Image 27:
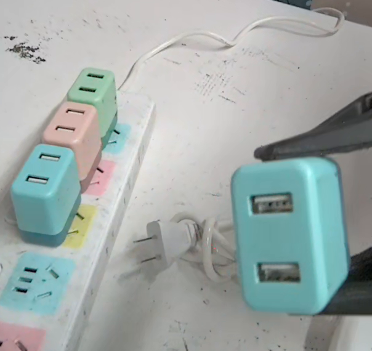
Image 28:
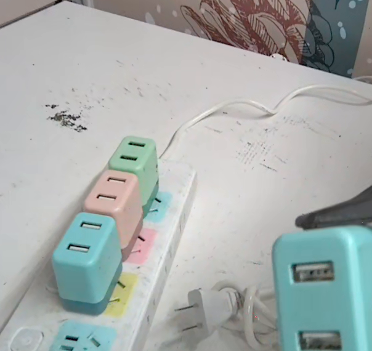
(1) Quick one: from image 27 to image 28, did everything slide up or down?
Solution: Down
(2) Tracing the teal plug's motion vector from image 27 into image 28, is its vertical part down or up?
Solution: Down
